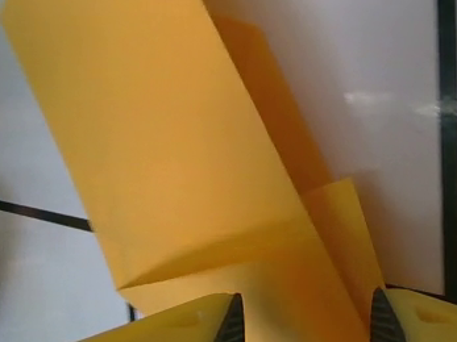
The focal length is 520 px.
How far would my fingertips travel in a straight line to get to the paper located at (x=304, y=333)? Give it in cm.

1.4 cm.

